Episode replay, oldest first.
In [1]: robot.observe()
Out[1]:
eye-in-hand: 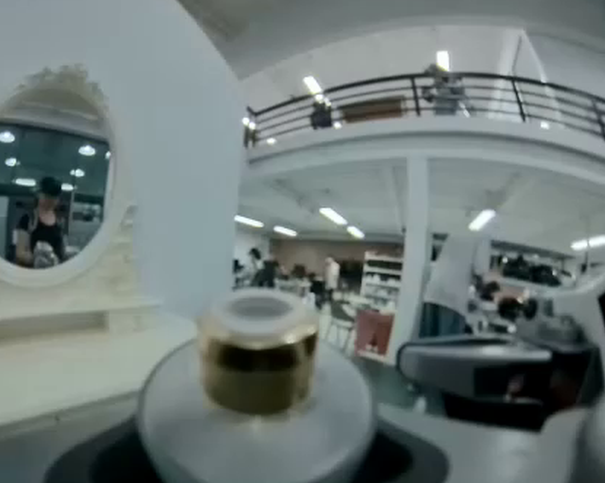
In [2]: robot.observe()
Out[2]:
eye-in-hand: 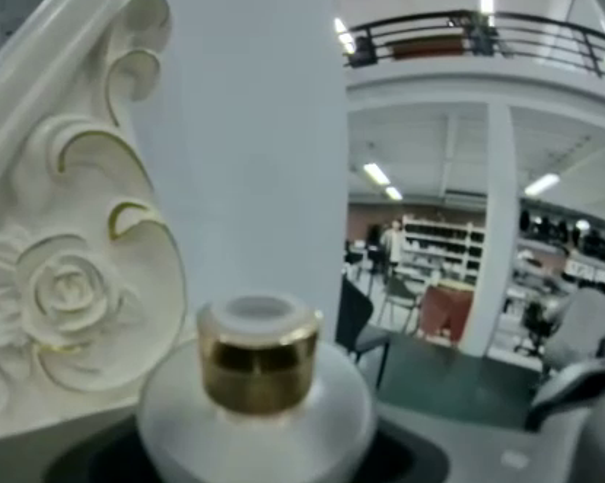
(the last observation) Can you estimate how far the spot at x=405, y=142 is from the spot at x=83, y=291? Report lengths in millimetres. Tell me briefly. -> It's about 3889mm.
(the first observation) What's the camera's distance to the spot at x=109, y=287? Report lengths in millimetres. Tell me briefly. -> 525mm, roughly.
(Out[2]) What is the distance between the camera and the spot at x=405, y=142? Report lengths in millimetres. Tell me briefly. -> About 3247mm from the camera.
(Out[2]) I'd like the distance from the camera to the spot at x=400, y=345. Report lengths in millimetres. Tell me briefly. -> 2202mm from the camera.
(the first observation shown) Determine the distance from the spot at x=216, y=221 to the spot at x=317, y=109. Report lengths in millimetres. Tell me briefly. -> About 3226mm apart.
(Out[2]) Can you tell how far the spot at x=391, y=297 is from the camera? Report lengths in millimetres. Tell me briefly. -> Estimated at 2914mm.
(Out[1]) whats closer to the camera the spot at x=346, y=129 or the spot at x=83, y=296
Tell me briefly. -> The spot at x=83, y=296, it seems.
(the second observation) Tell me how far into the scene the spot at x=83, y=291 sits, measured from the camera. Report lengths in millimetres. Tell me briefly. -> Close to 81mm.
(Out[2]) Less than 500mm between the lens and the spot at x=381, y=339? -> no
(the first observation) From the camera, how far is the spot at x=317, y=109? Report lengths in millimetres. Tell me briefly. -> Estimated at 3478mm.
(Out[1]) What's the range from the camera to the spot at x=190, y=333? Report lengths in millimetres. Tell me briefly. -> 586mm, roughly.
